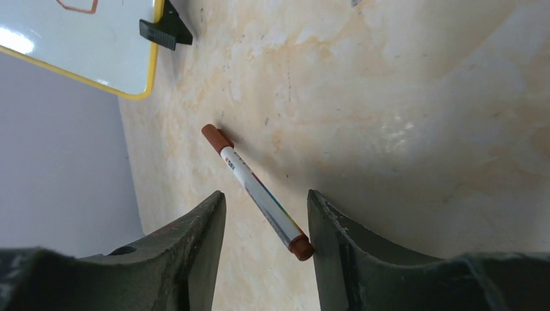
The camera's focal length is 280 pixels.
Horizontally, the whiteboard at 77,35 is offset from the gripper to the left.
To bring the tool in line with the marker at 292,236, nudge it right.
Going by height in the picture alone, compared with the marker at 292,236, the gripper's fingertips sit higher.
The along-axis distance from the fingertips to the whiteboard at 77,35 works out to 15.8cm.
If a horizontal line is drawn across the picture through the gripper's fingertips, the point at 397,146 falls above it.
